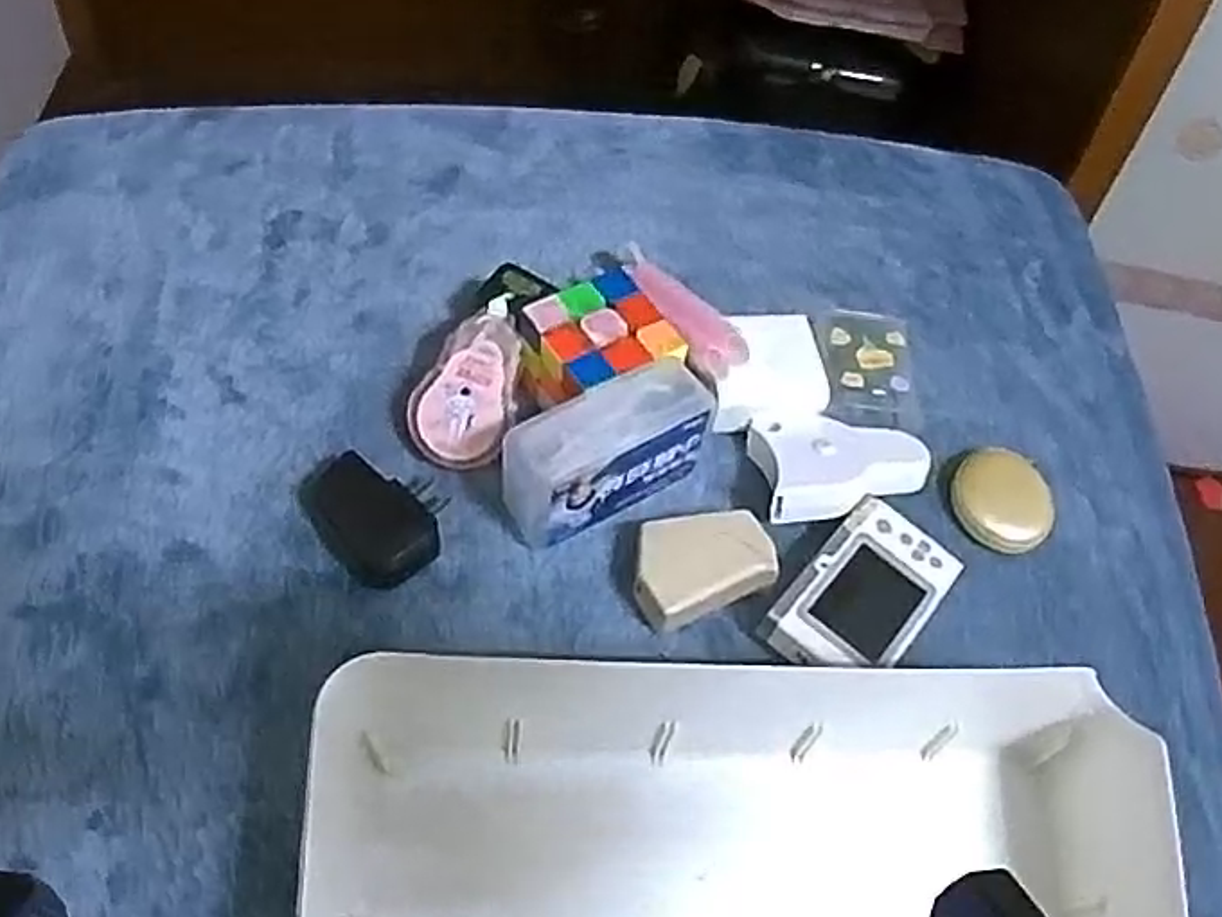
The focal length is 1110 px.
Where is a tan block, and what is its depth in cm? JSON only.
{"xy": [705, 567], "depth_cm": 45.3}
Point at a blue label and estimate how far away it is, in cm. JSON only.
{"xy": [622, 471], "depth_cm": 45.3}
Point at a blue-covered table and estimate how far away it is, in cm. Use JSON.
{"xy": [162, 383], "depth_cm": 51.6}
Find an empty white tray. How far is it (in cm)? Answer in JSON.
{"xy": [1142, 797], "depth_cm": 36.0}
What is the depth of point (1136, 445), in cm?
51.3
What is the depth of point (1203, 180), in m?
0.84
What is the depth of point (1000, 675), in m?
0.37
